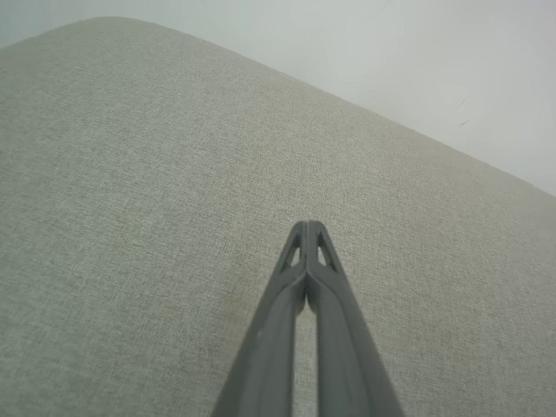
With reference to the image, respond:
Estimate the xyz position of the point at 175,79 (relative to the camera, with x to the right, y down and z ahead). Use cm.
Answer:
(-10.5, -13.2, 29.5)

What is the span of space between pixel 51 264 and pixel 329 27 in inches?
21.04

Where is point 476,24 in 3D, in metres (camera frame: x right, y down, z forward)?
(0.341, -0.318, 0.440)

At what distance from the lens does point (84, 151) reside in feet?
0.681

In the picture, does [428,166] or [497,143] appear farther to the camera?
[497,143]

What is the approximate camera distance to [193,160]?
0.736 ft

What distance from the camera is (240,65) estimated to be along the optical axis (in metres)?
0.369

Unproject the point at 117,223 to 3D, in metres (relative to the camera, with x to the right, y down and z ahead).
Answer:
(-0.097, 0.009, 0.179)

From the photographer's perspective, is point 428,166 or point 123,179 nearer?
point 123,179

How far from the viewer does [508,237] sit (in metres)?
0.282

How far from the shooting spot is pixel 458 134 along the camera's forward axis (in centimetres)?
58.0

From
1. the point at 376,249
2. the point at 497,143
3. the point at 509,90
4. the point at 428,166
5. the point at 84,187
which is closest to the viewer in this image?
the point at 84,187

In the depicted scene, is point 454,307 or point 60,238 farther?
point 454,307

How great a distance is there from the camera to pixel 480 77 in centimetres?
49.6

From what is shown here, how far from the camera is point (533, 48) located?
0.443 metres

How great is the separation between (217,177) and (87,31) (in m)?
0.277

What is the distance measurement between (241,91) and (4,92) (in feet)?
0.659

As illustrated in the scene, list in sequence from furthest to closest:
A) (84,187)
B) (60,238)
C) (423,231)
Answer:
(423,231) → (84,187) → (60,238)

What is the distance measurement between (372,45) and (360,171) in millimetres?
360

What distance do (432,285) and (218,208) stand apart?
6.75 inches

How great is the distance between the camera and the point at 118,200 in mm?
189

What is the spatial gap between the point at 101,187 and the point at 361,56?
505 millimetres

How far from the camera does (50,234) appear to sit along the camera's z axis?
167 millimetres
